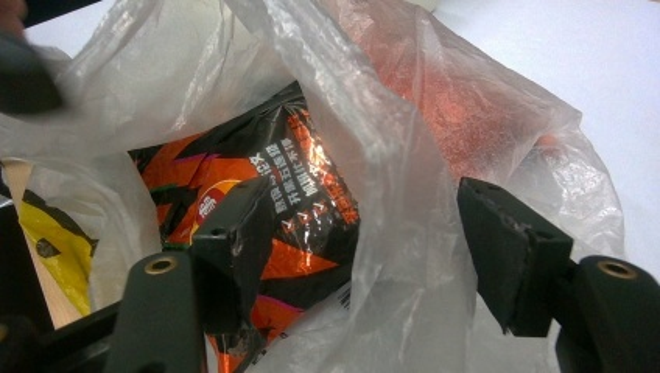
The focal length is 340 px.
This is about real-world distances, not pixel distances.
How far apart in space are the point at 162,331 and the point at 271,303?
99mm

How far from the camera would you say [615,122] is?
0.235 metres

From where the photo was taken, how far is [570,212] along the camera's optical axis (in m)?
0.197

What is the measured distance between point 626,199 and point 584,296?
191 millimetres

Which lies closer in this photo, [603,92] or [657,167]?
[657,167]

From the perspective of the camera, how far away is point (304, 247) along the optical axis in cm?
14.2

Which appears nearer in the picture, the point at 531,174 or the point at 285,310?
the point at 285,310

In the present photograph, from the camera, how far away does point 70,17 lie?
1.565ft

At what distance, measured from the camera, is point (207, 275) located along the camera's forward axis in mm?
72

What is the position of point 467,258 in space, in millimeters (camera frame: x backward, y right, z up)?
(-93, 38, -20)

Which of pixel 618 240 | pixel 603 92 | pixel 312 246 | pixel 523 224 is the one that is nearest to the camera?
pixel 523 224

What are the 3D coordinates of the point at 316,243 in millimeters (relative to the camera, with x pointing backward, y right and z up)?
(-142, -5, -24)

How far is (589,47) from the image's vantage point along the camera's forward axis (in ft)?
0.954

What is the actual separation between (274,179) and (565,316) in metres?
0.109

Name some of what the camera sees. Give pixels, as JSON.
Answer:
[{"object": "yellow packet", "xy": [58, 252]}]

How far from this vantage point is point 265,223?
94 mm

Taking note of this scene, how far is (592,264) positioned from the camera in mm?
63

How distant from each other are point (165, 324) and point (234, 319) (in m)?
0.025
